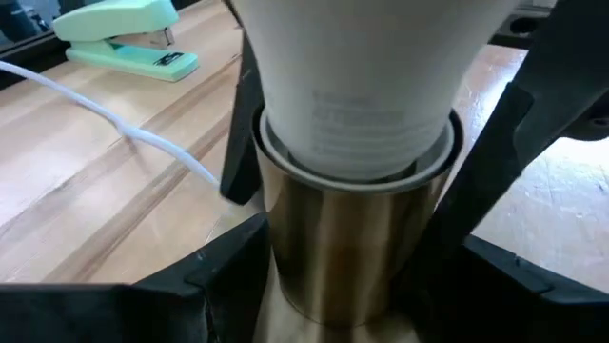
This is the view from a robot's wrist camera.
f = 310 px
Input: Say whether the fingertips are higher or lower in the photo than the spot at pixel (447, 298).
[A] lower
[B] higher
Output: B
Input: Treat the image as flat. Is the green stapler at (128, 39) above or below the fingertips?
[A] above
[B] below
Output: A
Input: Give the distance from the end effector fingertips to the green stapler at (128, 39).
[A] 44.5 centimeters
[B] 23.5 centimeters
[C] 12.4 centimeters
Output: B
